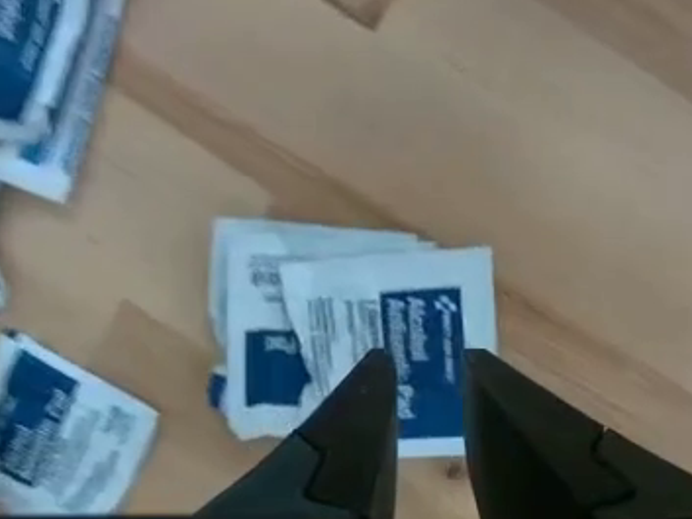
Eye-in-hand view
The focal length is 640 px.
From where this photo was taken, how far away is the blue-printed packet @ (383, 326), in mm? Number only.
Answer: 156
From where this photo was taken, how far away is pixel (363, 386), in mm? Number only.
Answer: 89
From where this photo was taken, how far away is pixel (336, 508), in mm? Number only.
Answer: 58
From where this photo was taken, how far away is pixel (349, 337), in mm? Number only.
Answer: 158
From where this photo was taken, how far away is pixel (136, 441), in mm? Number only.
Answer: 171
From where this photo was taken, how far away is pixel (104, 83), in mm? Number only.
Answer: 158
